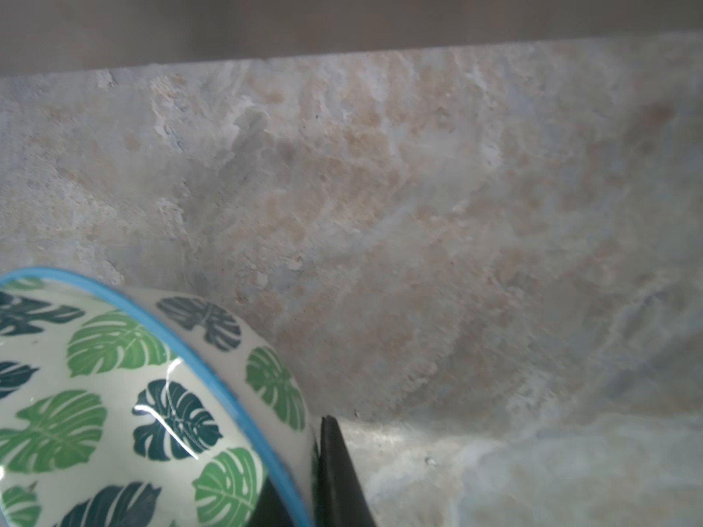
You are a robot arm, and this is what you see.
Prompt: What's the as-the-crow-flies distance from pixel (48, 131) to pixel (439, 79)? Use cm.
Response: 18.3 cm

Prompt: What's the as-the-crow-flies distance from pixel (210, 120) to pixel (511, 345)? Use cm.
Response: 15.1 cm

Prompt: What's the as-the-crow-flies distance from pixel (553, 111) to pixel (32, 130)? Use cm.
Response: 23.2 cm

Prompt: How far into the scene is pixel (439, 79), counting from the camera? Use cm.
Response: 12.0 cm

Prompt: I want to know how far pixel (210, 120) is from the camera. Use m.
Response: 0.124 m

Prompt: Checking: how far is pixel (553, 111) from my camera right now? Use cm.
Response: 11.9 cm

